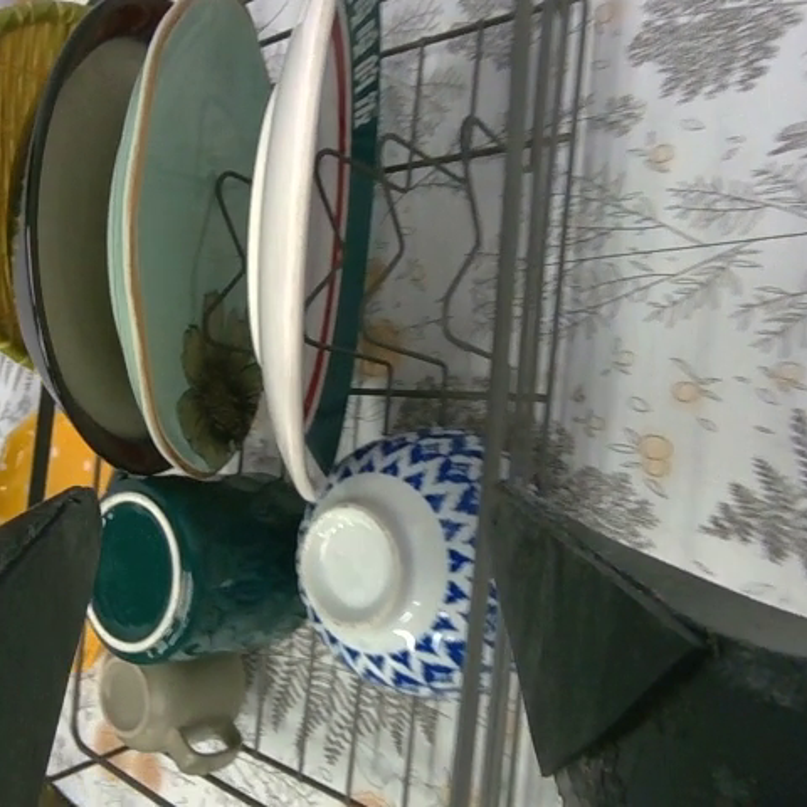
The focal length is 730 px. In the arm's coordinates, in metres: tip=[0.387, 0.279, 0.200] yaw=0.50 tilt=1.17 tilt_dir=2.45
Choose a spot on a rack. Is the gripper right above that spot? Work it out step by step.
Rack: pixel (510, 160)
Spot straight below the gripper: (615, 509)
Gap right in the picture ≈ -0.034 m
Gap up in the picture ≈ 0.161 m
Picture right, in the arm's axes = (cos(yaw), sin(yaw)) = (cos(0.50), sin(0.50)) = (0.878, 0.479)
Picture up, in the arm's axes = (-sin(yaw), cos(yaw)) = (-0.479, 0.878)
Move = gap right × picture right + gap up × picture up = -0.034 × (0.878, 0.479) + 0.161 × (-0.479, 0.878) = (-0.107, 0.125) m
Goal = tip + move = (0.387, 0.279) + (-0.107, 0.125) = (0.280, 0.404) m
Distance to move = √((-0.107)² + 0.125²) = 0.165 m
Lined up (within 0.02 m)? 0.165 ≥ 0.02, so no
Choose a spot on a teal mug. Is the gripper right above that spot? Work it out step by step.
Teal mug: pixel (197, 580)
Spot straight below the gripper: (615, 509)
Gap right in the picture ≈ -0.133 m
Gap up in the picture ≈ -0.027 m
Picture right, in the arm's axes = (cos(yaw), sin(yaw)) = (cos(0.50), sin(0.50)) = (0.878, 0.479)
Picture up, in the arm's axes = (-sin(yaw), cos(yaw)) = (-0.479, 0.878)
Move = gap right × picture right + gap up × picture up = -0.133 × (0.878, 0.479) + (-0.027) × (-0.479, 0.878) = (-0.104, -0.087) m
Goal = tip + move = (0.387, 0.279) + (-0.104, -0.087) = (0.283, 0.192) m
Distance to move = √((-0.104)² + (-0.087)²) = 0.136 m
Lined up (within 0.02 m)? 0.136 ≥ 0.02, so no
